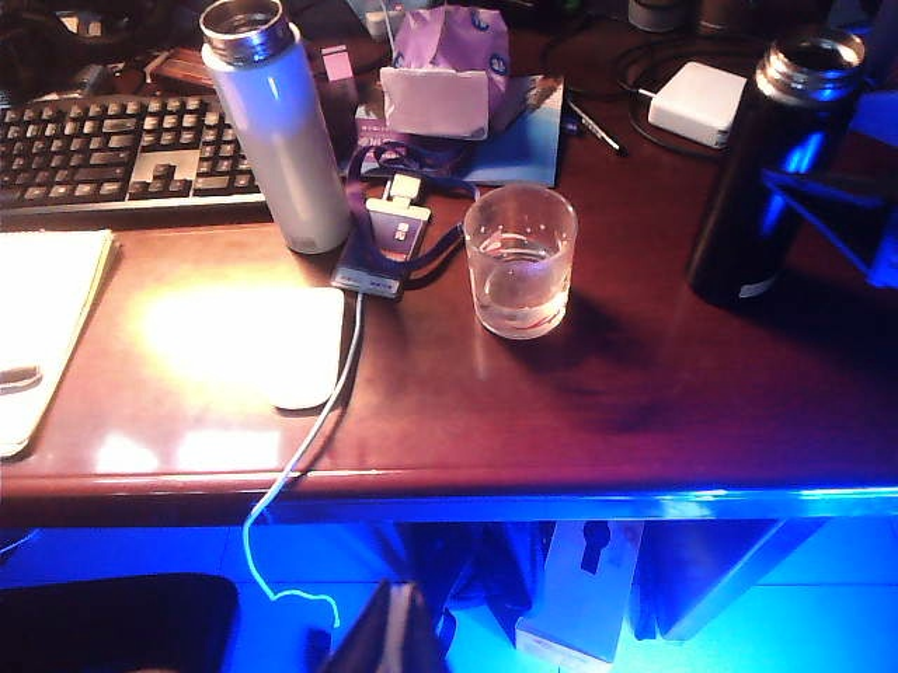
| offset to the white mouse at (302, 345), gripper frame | left: 11.8 centimetres, down: 16.6 centimetres, forward: 36.5 centimetres |
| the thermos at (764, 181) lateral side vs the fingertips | right |
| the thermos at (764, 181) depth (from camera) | 40.1 centimetres |
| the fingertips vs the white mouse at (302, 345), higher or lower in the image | lower |
